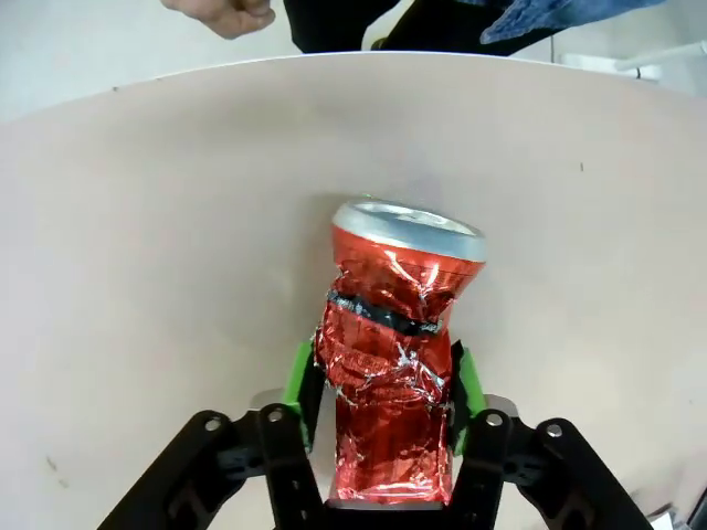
more distant: point (426, 192) or the red can near (397, 374): point (426, 192)
point (414, 85) depth from viewpoint: 14.0cm
nearer of point (106, 435) and point (23, 246): point (23, 246)
